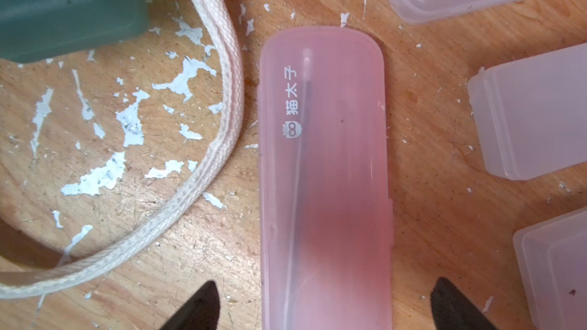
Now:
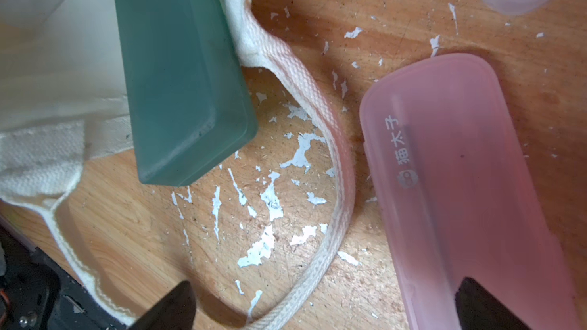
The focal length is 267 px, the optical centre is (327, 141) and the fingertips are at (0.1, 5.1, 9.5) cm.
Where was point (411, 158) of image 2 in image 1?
[299, 111]
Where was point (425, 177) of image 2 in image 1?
[307, 132]
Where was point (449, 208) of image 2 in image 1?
[320, 164]
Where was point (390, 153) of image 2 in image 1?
[281, 102]
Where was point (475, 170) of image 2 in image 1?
[349, 137]
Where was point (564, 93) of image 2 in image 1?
[422, 95]
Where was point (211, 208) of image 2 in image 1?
[31, 115]
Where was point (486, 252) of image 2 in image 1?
[340, 207]
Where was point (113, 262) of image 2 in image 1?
out of view
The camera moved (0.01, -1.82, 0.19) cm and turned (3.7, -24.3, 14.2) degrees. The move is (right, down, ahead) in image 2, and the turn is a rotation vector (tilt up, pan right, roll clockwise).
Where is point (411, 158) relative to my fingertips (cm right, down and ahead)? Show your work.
In image 1: (299, 111)
Lens distortion: small, but non-square pixels can throw off triangulation
Depth by eye ≈ 15.6 cm
Right of the camera = (x - centre x) · depth / focal length = (411 - 327) · 15.6 / 267 = 4.9 cm
Down from the camera = (y - centre y) · depth / focal length = (158 - 141) · 15.6 / 267 = 1.0 cm
From the fingertips = (right, down, depth) - fingertips = (4.9, 1.0, 15.6) - (0.1, 5.1, 9.5) = (4.8, -4.1, 6.1) cm
Would closing now pinch that exact spot? no
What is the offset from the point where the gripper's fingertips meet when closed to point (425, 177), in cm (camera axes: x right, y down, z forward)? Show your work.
In image 1: (307, 132)
Lens distortion: small, but non-square pixels can throw off triangulation
Depth by eye ≈ 15.3 cm
Right of the camera ≈ 5.6 cm
Down from the camera ≈ 1.9 cm
From the fingertips = (right, down, depth) - fingertips = (5.6, 1.9, 15.3) - (0.1, 5.1, 9.5) = (5.5, -3.2, 5.8) cm
Would closing now pinch that exact spot? no
